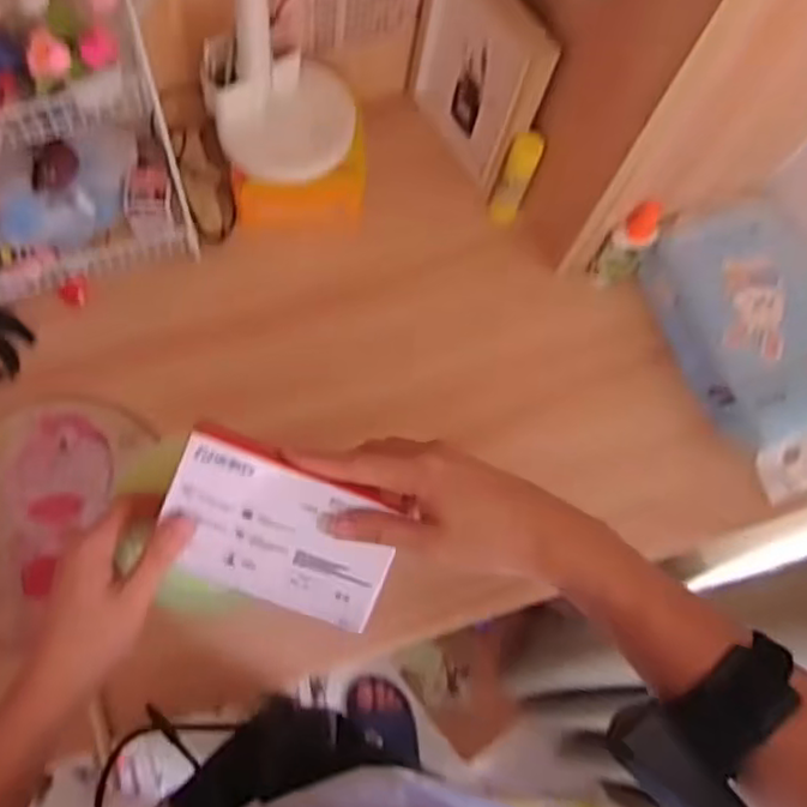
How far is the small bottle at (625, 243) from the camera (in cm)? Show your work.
Edges: (658, 201), (598, 284)
True size ≈ 10.2 cm
Apparent size = sqrt((658 - 598)^2 + (284 - 201)^2) = 102 px
Focal length ≈ 790 px
Depth = focal length * true size / apparent size = 790 * 10.2 / 102 = 79.0 cm
